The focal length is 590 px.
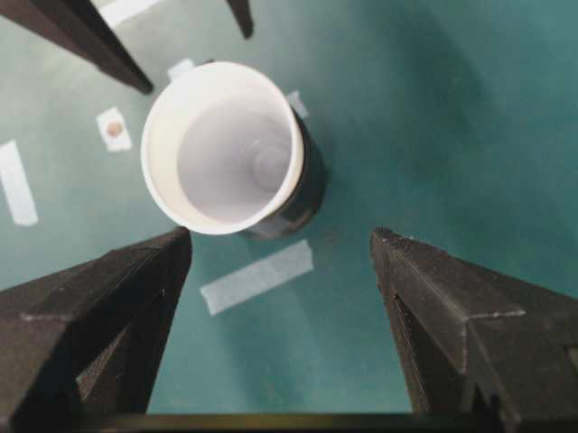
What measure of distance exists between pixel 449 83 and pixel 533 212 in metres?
0.09

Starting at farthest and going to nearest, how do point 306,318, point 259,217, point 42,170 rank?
1. point 42,170
2. point 306,318
3. point 259,217

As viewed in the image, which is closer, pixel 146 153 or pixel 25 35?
pixel 146 153

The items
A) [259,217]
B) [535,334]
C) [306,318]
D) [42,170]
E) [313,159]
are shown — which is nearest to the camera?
[535,334]

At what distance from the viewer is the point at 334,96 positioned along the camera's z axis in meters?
0.36

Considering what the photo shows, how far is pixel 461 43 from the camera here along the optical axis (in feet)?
1.14

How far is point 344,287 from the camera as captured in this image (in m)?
0.34

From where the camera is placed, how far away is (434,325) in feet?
0.36

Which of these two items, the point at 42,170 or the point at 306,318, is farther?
the point at 42,170

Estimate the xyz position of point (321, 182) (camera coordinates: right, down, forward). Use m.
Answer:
(0.021, -0.025, 0.337)

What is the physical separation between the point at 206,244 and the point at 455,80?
178 mm

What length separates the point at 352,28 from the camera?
1.196 feet

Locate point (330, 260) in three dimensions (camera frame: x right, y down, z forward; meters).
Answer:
(0.027, 0.020, 0.343)

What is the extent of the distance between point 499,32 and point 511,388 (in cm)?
31.1

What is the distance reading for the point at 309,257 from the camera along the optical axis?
34.6 centimetres

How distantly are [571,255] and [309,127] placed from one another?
16.5 cm

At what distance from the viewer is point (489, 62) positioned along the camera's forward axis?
34.3 centimetres

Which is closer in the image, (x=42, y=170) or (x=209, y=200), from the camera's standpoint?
(x=209, y=200)

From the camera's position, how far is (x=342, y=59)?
1.190ft

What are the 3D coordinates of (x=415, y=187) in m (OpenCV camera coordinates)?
(0.075, -0.022, 0.340)

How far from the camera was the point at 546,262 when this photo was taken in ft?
1.04

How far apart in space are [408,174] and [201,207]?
0.12 metres

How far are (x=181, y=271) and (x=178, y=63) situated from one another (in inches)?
10.37
